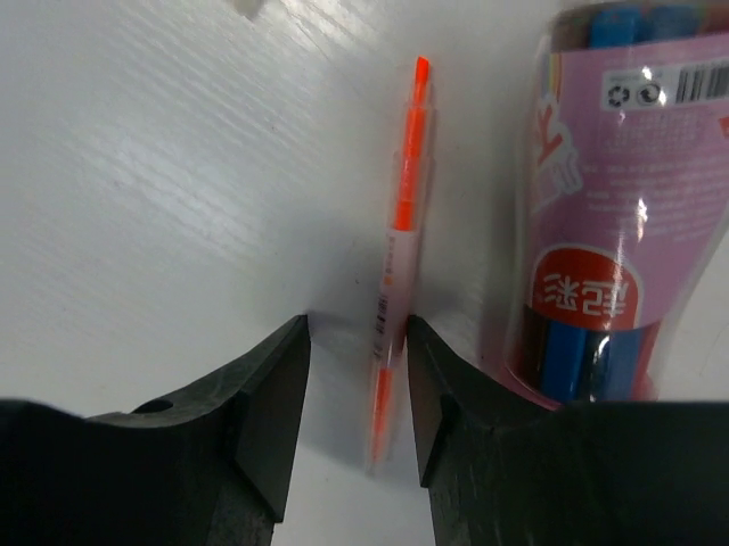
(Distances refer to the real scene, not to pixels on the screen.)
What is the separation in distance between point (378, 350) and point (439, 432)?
75mm

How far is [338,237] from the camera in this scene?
0.136m

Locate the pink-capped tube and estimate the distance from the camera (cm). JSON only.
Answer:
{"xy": [604, 205], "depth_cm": 9.0}

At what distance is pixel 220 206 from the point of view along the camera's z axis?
5.25 inches

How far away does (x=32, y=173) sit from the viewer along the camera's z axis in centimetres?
13.0

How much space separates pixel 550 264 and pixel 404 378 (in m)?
0.073

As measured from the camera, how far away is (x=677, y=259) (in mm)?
93

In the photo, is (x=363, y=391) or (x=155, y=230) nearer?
(x=155, y=230)

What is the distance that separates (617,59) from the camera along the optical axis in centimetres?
7.9

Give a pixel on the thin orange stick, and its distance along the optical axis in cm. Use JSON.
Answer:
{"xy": [399, 250], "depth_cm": 13.7}

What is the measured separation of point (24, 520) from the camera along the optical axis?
3.5 centimetres

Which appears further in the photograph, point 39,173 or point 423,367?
point 39,173

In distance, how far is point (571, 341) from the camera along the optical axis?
0.106 metres

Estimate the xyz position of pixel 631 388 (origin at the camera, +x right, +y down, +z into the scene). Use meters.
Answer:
(0.063, 0.029, 0.109)

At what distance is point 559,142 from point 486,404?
0.181 feet

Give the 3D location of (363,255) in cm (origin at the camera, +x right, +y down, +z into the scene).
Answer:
(-0.3, -0.4, 13.9)

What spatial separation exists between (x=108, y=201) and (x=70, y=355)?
0.062m

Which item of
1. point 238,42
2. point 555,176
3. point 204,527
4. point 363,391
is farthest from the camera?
point 363,391

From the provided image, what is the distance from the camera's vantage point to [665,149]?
0.269 feet
